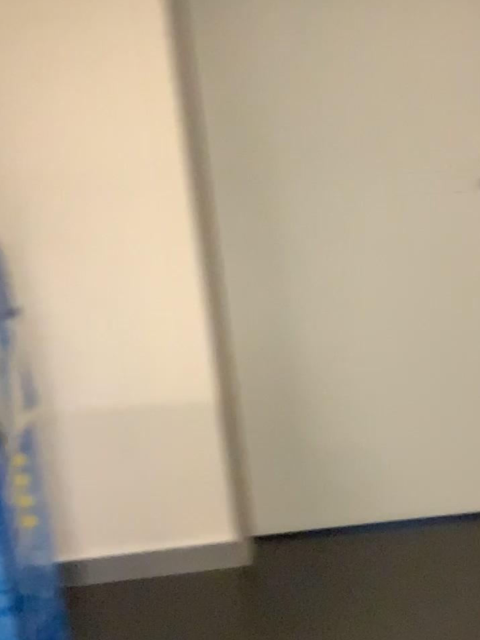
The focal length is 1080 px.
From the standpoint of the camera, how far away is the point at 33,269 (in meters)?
2.77

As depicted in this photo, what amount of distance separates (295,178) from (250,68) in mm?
307

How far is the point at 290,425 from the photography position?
9.90 feet

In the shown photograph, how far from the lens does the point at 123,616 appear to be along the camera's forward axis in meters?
2.77

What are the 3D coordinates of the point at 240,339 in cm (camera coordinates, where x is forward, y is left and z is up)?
(295, 0, -5)

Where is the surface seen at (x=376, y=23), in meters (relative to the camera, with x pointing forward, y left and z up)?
(2.71, -0.34, 0.75)

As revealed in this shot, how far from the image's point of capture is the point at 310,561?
9.69ft

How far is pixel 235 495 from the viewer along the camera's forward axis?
2.95 m

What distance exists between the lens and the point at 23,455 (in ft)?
7.85

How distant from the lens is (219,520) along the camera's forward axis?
9.70ft

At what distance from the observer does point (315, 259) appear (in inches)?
114

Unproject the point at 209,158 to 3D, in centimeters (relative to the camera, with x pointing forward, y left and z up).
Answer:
(281, 8, 42)

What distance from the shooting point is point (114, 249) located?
9.02ft
